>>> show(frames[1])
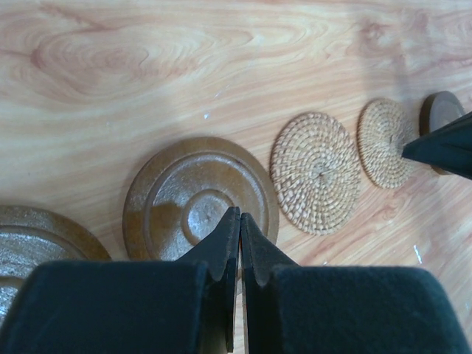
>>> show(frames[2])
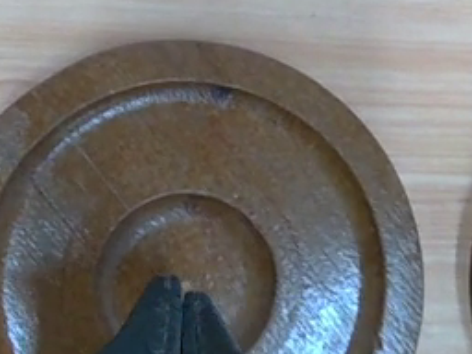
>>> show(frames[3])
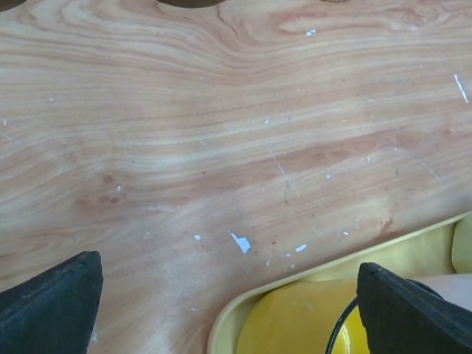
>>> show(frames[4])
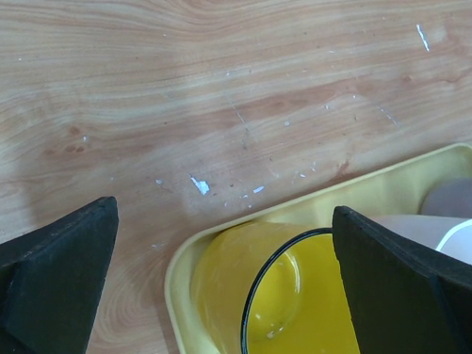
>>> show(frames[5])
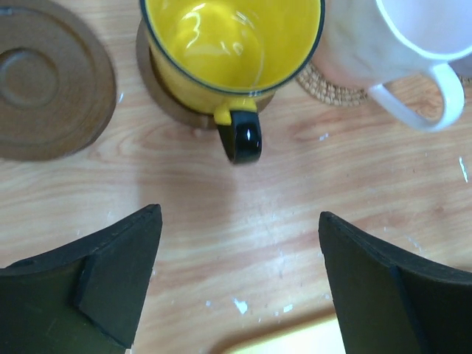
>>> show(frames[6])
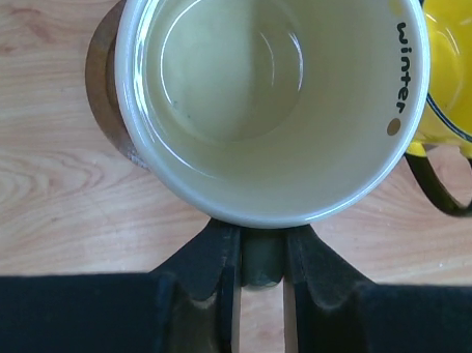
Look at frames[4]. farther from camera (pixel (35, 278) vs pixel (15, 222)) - Pixel (15, 222).
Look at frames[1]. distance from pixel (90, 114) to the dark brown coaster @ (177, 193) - 0.068 metres.
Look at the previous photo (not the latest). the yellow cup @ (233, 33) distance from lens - 0.217 metres.
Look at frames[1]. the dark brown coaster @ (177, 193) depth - 0.180 metres.
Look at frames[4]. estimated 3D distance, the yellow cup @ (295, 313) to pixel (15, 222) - 0.179 metres.
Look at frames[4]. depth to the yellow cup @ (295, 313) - 0.247 metres.
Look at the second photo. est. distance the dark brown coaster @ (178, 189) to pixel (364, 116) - 0.050 metres.
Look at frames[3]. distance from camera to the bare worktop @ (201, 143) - 0.259 metres.
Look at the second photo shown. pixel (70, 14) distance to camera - 0.165 metres.
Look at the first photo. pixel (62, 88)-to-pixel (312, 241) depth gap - 0.090 metres.
